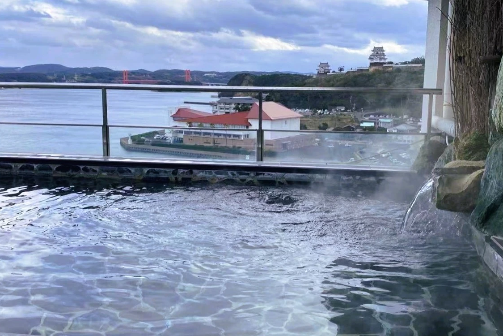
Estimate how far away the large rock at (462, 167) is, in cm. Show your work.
Edge pixels: (434, 168), (484, 166)
Actual size ≈ 34.4 cm
Size in pixels = √((484 - 434)² + (168 - 166)²) = 50 px
Focal length ≈ 510 px
Depth = focal length · actual size / size in pixels = 510 · 34.4 / 50 = 350.9 cm
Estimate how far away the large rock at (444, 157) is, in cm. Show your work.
Edge pixels: (452, 143), (433, 168)
Actual size ≈ 26.8 cm
Size in pixels = √((452 - 433)² + (168 - 143)²) = 31 px
Depth = focal length · actual size / size in pixels = 510 · 26.8 / 31 = 440.9 cm
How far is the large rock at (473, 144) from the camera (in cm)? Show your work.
Edge pixels: (452, 145), (490, 145)
Actual size ≈ 28.2 cm
Size in pixels = 490 - 452 = 38 px
Depth = focal length · actual size / size in pixels = 510 · 28.2 / 38 = 378.5 cm
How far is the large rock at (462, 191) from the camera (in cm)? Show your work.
Edge pixels: (436, 190), (479, 190)
Actual size ≈ 27.1 cm
Size in pixels = 479 - 436 = 43 px
Depth = focal length · actual size / size in pixels = 510 · 27.1 / 43 = 321.4 cm
